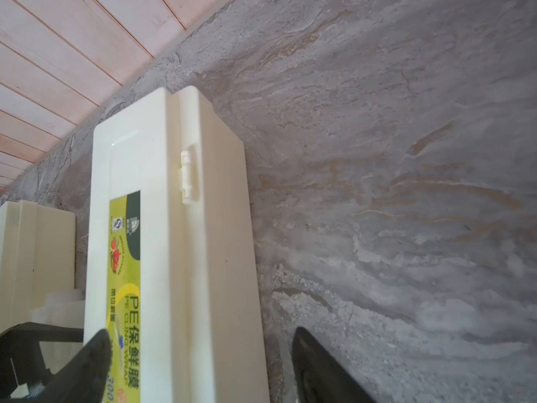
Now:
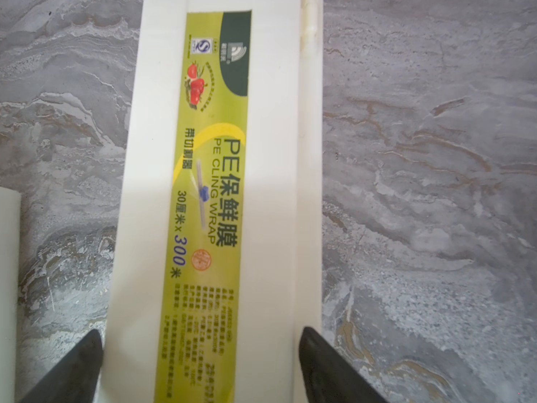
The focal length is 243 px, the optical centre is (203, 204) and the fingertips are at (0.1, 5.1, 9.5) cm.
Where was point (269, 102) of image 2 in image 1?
[150, 264]
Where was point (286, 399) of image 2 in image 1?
out of view
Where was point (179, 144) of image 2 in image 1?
[108, 302]
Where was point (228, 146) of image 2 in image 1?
[132, 302]
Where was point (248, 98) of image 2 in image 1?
[140, 262]
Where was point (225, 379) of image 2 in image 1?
out of view
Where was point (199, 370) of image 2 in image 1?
out of view
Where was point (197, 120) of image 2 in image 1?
[116, 282]
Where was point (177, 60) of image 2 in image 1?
[105, 237]
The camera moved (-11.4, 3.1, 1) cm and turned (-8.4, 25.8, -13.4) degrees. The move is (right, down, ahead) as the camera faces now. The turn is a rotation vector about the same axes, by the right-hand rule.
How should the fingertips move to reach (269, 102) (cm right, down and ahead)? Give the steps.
Match in image 1: (150, 264)
Lens distortion: small
Corrected for the turn = (150, 264) rotated by (8.4, -25.8, 13.4) degrees = (4, 205)
Parallax in x = 4 - 269 = -265 px
Pixels from centre = 4 - 203 = -199 px
Depth = (focal length * move right - pixels from centre * move ahead) / parallax = (243 * (-11.4) - (-199) * 1) / (-265) = (-2770.2 - (-199)) / (-265) = -2571.2 / (-265) = 9.7 cm
Right of the camera: about 2.7 cm
Down from the camera: about -3.8 cm
Offset = (right, down, depth) - fingertips = (2.7, -3.8, 9.7) - (0.1, 5.1, 9.5) = (2.6, -8.9, 0.2) cm
Is that point where the fingertips would close? no
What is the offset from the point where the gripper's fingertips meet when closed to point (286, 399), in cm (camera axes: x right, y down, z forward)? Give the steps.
Match in image 1: out of view, so can't triangulate
Estimated depth: about 8.8 cm
Right of the camera: about 3.0 cm
Down from the camera: about 6.6 cm
Offset = (right, down, depth) - fingertips = (3.0, 6.6, 8.8) - (0.1, 5.1, 9.5) = (2.9, 1.5, -0.7) cm
Is that point where the fingertips would close? maybe
